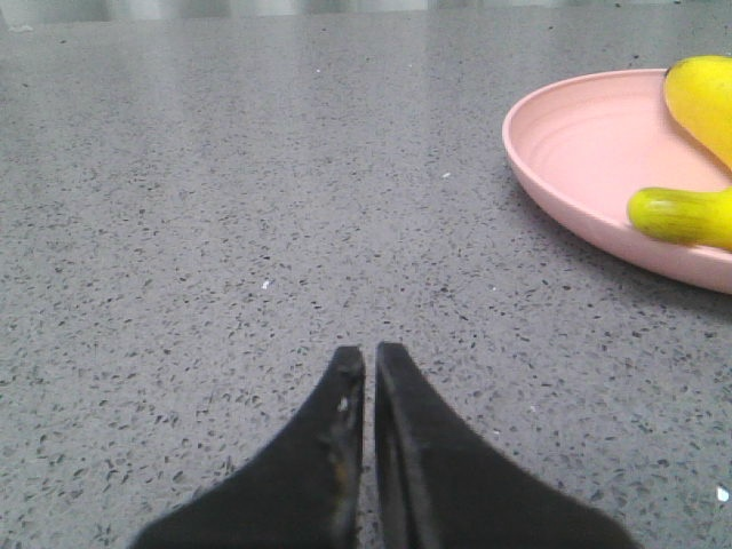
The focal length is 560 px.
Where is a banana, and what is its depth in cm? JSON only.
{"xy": [686, 211], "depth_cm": 18.1}
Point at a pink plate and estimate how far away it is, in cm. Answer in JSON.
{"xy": [572, 150], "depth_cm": 29.5}
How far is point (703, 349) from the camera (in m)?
0.18
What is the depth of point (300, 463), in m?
0.07
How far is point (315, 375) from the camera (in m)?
0.18
